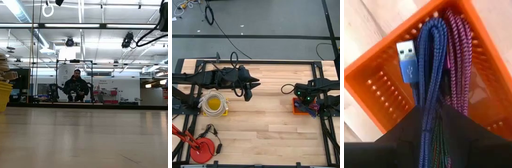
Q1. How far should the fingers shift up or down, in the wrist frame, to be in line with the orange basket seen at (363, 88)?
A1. 0.4 cm up

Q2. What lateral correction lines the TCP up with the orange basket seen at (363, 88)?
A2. 6.0 cm to the left

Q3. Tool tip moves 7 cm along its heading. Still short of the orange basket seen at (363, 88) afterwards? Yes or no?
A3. no

